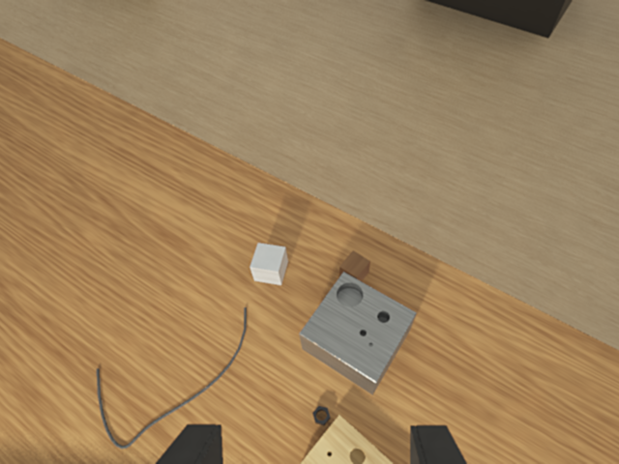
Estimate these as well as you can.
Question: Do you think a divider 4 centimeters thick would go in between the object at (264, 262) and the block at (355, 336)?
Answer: Yes

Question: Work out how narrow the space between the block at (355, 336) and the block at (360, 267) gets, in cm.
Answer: 1

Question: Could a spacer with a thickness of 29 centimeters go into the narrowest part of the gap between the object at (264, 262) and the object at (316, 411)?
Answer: No

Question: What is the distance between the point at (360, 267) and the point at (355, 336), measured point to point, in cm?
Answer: 9

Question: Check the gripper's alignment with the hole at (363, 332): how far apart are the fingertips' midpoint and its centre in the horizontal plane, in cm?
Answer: 15

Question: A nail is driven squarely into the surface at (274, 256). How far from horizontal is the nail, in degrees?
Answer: 90

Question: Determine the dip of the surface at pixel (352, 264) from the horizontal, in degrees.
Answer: 0

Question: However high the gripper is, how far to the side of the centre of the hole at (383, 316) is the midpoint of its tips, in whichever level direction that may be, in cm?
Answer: 17

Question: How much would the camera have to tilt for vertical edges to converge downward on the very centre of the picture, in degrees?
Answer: 34

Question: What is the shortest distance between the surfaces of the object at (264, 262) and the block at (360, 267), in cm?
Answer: 7

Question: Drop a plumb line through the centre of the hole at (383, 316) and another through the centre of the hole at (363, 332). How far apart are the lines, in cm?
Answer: 3

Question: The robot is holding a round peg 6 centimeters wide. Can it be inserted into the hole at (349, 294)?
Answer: No

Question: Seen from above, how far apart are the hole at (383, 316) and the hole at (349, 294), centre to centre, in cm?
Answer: 4

